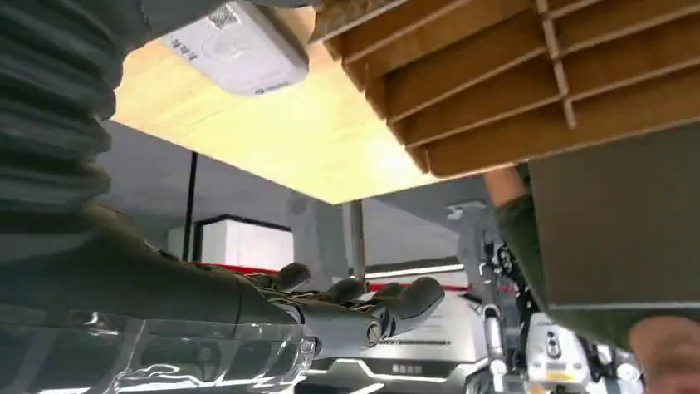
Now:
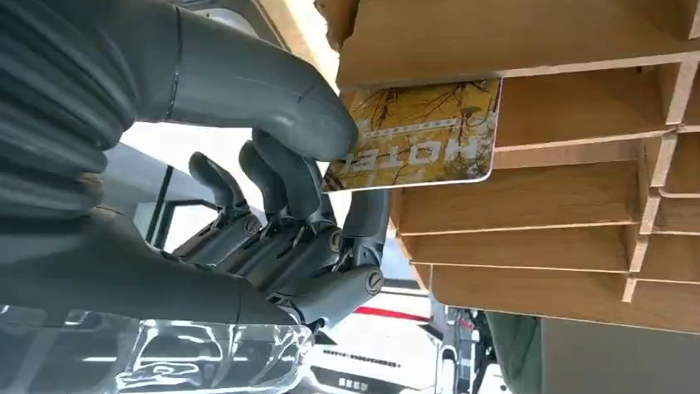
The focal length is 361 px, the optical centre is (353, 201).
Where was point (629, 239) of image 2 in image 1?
[556, 71]
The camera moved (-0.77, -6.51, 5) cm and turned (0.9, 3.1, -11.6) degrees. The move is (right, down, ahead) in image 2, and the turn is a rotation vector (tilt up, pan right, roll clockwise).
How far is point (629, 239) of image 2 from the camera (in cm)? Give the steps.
In image 1: (556, 71)
Lens distortion: small
With the camera's turn undone = (556, 71) rotated by (-0.9, -3.1, 11.6) degrees = (551, 121)
Shift in y = 121 − 239 = -118 px
Pixels from centre = 121 − 201 = -80 px
Depth = (focal length × move down − pixels from centre × move ahead) / shift = (361 × (-6.51) − (-80) × 5) / (-118) = (-2350.11 − (-400)) / (-118) = -1950.11 / (-118) = 16.5 cm
